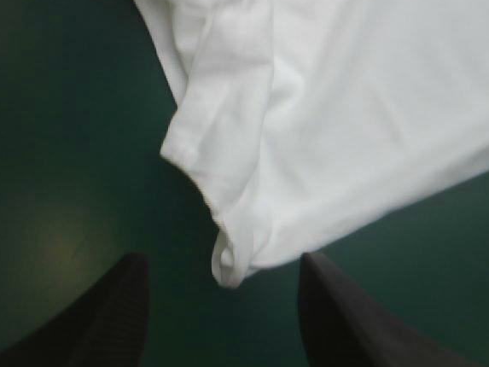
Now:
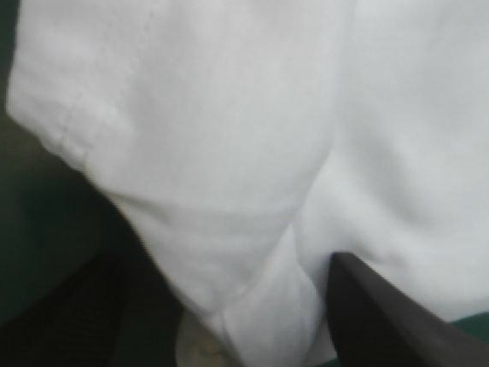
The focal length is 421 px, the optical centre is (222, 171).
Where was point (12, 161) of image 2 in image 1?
[153, 181]
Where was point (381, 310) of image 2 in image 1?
on the gripper
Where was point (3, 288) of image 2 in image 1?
[142, 237]
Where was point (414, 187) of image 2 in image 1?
[309, 190]
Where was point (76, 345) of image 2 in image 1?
on the gripper
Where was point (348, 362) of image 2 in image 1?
on the gripper
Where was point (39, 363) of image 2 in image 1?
on the gripper
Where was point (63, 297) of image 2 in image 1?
on the gripper
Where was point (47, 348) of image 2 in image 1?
on the gripper
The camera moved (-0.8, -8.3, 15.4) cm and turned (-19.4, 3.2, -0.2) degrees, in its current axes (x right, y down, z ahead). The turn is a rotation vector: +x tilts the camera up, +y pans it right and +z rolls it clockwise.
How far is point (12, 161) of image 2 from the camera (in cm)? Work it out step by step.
Match in image 1: (153, 181)
Lens distortion: small
Corrected for the turn = (153, 181) rotated by (19.4, -3.2, 0.2) degrees = (124, 33)
Shift in y = 33 - 161 = -128 px
Pixels from centre = 33 - 171 = -138 px
Depth = (focal length · move down - pixels from centre · move ahead) / shift = (421 · (-8.3) - (-138) · 15.4) / (-128) = (-3494.3 - (-2125.2)) / (-128) = -1369.1 / (-128) = 10.7 cm
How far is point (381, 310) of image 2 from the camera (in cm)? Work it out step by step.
Match in image 1: it moves with the camera, so can't triangulate
Depth by eye ≈ 8.6 cm
